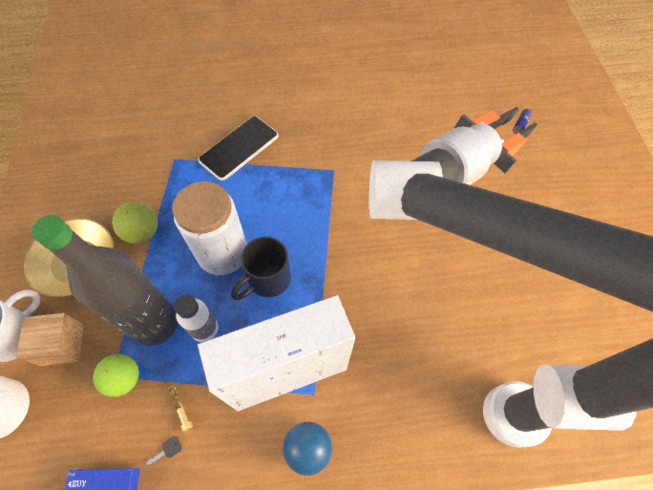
The surface at (152,103) from the bottle at (196,318), distance? (Unit: cm) A rough figure will do. -> Approximately 53 cm.
What's the camera depth reading for the surface at (105,431)? (Unit: cm) A rough figure will do. -> Approximately 61 cm.
Tell me the distance from the viewpoint to the surface at (84,311). (Unit: cm) A rough figure will do. -> Approximately 69 cm.
The bolt at (179,410) is how far from the surface at (113,8)? (Unit: cm) A rough figure will do. -> Approximately 95 cm.
